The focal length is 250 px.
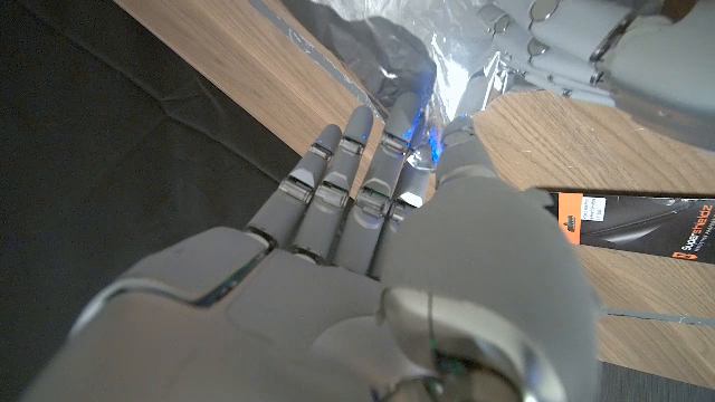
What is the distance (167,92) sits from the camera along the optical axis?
1.633 ft

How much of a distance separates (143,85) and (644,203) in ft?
2.534

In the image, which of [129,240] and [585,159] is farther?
[129,240]

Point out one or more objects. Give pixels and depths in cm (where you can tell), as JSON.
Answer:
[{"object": "package", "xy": [637, 228], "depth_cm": 25.3}, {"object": "foil", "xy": [369, 32]}]

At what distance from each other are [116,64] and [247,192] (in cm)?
33.3

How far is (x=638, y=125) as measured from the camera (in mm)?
200

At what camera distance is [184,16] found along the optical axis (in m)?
0.399

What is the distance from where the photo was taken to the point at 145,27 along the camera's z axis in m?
0.495

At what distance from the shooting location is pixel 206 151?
1.622 ft

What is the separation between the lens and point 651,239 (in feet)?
0.838

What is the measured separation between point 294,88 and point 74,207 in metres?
0.407

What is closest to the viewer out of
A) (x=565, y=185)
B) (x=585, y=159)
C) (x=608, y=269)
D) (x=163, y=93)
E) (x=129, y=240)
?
(x=585, y=159)

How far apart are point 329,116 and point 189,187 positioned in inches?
11.83

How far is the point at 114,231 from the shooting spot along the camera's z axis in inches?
16.56

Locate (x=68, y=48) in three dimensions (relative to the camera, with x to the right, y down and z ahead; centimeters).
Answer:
(-54.2, -27.5, 45.9)

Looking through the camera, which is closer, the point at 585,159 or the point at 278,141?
the point at 585,159

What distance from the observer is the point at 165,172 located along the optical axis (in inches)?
18.34

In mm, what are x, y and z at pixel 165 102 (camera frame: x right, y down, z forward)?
(-390, -198, 494)
